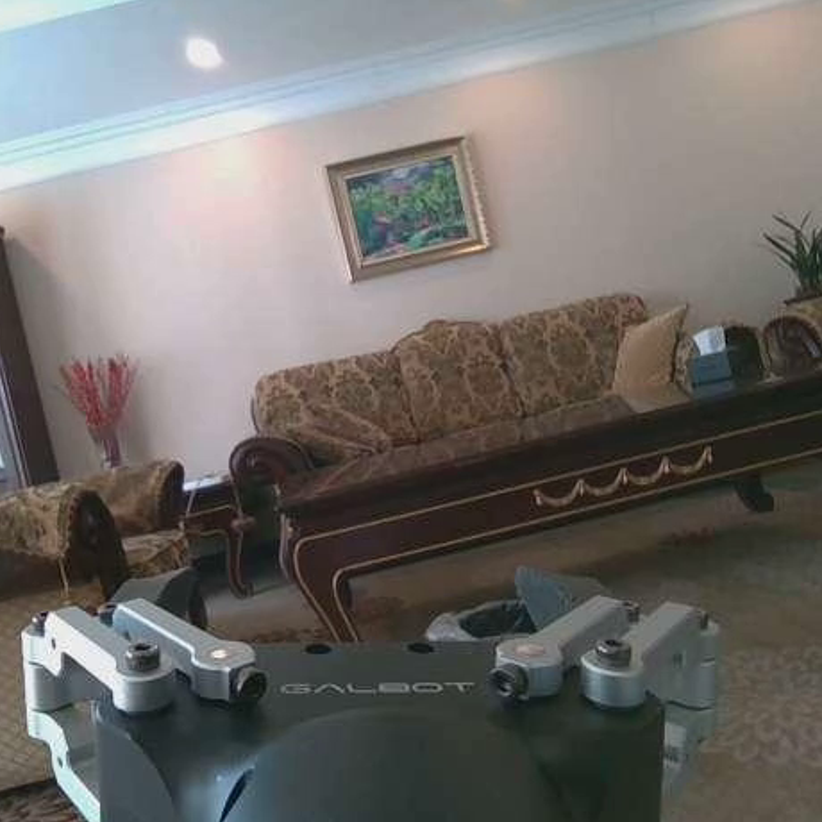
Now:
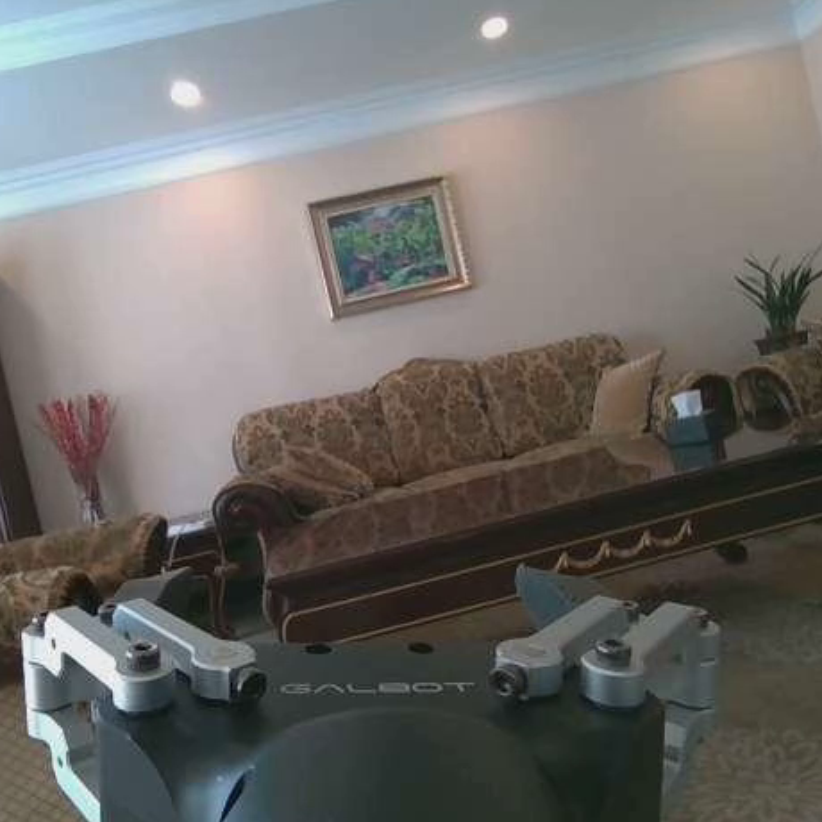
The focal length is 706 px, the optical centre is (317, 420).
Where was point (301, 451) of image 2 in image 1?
[318, 406]
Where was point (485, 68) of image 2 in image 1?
[504, 26]
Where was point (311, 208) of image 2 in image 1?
[329, 170]
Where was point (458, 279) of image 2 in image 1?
[478, 240]
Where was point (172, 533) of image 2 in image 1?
[189, 487]
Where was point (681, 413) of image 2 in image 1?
[704, 350]
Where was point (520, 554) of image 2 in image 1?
[535, 481]
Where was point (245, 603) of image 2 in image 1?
[261, 563]
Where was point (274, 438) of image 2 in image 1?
[292, 398]
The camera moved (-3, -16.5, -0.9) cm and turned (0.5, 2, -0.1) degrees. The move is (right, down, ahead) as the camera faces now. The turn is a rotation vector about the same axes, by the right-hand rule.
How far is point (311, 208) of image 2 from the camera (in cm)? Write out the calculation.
In image 1: (329, 170)
Lens distortion: small
With the camera's turn undone = (329, 170) rotated by (-0.5, -2, 0.1) degrees = (305, 177)
Parallax in y = 177 − 208 = -31 px
Pixels from centre = 177 − 420 = -243 px
Depth = (focal length × move down − pixels from centre × move ahead) / parallax = (706 × (-16.5) − (-243) × (-0.9)) / (-31) = (-11649 − 218.7) / (-31) = -11867.7 / (-31) = 382.8 cm
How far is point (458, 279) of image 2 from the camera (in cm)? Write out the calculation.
In image 1: (478, 240)
Lens distortion: small
With the camera's turn undone = (478, 240) rotated by (-0.5, -2, 0.1) degrees = (452, 248)
Parallax in y = 248 − 279 = -31 px
Pixels from centre = 248 − 420 = -172 px
Depth = (focal length × move down − pixels from centre × move ahead) / parallax = (706 × (-16.5) − (-172) × (-0.9)) / (-31) = (-11649 − 154.8) / (-31) = -11803.8 / (-31) = 380.8 cm
